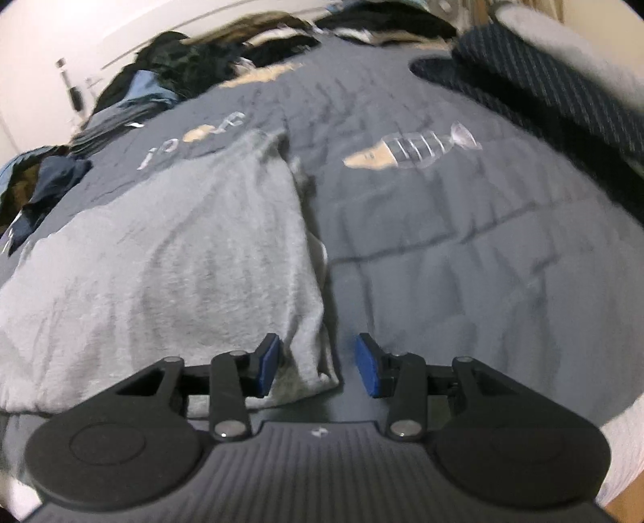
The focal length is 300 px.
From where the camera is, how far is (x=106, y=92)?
1.101m

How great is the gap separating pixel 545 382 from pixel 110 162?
0.740m

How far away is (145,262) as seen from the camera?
0.176m

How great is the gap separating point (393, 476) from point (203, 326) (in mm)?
137

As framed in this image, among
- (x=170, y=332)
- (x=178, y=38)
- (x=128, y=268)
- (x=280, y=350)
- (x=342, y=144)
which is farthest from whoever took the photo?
(x=178, y=38)

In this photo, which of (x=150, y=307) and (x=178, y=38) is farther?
(x=178, y=38)

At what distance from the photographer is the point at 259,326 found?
151mm

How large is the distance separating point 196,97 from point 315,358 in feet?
2.673

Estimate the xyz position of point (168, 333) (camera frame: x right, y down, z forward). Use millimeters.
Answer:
(-87, 37, 155)

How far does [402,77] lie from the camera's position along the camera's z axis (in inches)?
16.27

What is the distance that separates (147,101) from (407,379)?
0.916 m

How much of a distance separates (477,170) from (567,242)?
0.100 meters

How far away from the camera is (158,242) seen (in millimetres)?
188

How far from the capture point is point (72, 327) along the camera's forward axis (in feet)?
0.539

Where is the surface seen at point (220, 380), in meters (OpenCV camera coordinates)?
(-0.027, 0.031, 0.076)

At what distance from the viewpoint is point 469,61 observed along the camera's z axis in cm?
27.5

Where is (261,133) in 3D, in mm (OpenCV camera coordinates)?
(-69, -164, 332)

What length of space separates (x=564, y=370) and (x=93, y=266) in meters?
0.333

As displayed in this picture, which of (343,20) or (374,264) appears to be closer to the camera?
(374,264)

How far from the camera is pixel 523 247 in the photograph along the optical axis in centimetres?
16.1

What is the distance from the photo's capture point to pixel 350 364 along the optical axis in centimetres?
14.7

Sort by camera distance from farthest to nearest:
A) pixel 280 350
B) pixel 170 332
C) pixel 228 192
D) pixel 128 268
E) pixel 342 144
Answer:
pixel 342 144, pixel 228 192, pixel 128 268, pixel 170 332, pixel 280 350

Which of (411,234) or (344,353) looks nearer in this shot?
(344,353)
